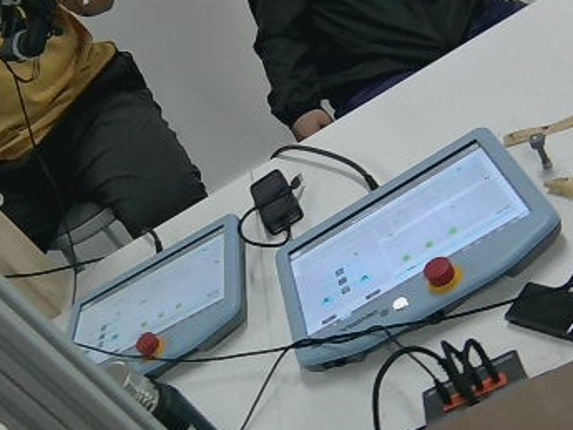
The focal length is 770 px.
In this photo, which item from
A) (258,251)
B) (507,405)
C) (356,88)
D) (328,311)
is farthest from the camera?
(356,88)

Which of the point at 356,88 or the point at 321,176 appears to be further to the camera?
the point at 356,88

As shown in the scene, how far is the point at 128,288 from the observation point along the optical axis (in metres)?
1.10

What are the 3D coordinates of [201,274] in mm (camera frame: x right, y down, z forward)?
(-113, 80, 1020)

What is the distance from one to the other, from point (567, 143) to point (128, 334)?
0.59 meters

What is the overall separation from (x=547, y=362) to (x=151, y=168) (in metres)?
0.85

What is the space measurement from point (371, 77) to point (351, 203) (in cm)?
69.0

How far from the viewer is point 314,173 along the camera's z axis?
1.10 meters

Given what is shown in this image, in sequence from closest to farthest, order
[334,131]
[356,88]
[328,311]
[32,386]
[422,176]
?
[32,386], [328,311], [422,176], [334,131], [356,88]

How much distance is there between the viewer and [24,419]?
1.537 feet

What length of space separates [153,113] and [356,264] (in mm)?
769

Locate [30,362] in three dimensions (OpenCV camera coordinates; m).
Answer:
(-0.150, 0.087, 0.445)

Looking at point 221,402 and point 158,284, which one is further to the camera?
point 158,284

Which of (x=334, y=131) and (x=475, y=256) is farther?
(x=334, y=131)

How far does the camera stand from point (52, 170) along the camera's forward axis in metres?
1.52

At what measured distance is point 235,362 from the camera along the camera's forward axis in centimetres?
89.3

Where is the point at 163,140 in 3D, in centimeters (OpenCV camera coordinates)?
(-22.7, -13.8, 141.8)

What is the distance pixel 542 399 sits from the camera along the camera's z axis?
1.702ft

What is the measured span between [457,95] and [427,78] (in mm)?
85

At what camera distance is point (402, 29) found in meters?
1.53

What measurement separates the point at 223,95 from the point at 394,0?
99.4cm

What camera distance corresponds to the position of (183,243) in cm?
109.3

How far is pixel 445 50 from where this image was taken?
4.991ft
